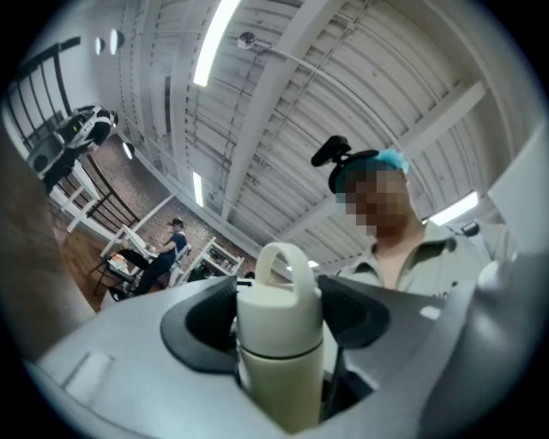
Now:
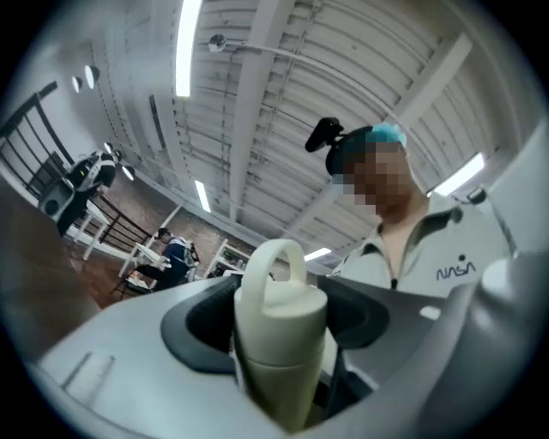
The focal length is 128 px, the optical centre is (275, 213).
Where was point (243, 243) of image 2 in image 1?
[230, 244]
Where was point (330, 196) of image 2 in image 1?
[325, 211]
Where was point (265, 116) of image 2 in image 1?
[275, 122]
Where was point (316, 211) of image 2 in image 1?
[309, 223]
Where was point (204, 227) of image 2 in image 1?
[194, 221]
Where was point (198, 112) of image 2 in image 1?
[210, 104]
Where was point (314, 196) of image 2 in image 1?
[308, 209]
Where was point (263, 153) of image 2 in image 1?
[266, 158]
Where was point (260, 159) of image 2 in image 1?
[261, 164]
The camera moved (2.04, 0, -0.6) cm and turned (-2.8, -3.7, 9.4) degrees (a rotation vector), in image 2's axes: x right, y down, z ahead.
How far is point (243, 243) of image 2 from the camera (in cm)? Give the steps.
Same point in image 1: (230, 244)
Lens distortion: small
Without the rotation = (230, 244) rotated by (2.8, 3.7, -9.4) degrees = (244, 243)
Disparity in x = 244 - 243 = 1 px, too small to triangulate
Estimated depth ~ 376.0 cm
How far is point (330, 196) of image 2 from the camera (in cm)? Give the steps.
Same point in image 1: (325, 211)
Lens distortion: small
Without the rotation = (325, 211) rotated by (2.8, 3.7, -9.4) degrees = (333, 196)
Disparity in x = 333 - 330 = 3 px, too small to triangulate
Estimated depth ~ 177.7 cm
